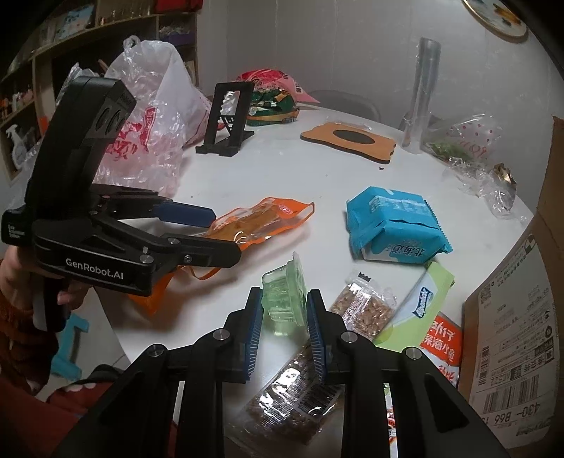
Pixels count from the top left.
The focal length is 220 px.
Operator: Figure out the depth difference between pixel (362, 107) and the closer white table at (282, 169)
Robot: 46.9 centimeters
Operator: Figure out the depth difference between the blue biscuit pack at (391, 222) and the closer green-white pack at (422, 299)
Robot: 2.7 centimeters
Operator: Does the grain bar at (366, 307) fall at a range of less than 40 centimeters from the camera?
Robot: yep
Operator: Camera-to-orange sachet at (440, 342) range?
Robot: 11.8 centimeters
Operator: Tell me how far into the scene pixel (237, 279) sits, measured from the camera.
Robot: 17.0 centimeters
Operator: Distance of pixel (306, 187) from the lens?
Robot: 27.1 centimeters
